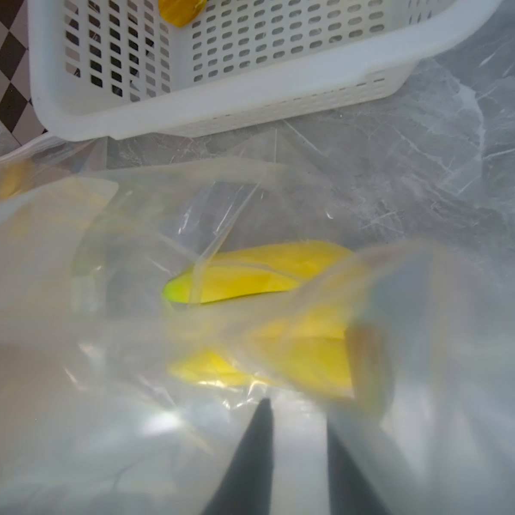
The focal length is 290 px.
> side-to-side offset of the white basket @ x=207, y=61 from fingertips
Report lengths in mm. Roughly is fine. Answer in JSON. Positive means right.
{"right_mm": -88}
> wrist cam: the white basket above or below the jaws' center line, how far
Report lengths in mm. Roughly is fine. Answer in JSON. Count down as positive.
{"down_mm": -115}
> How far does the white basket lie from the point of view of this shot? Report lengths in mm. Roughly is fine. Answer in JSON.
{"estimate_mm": 265}
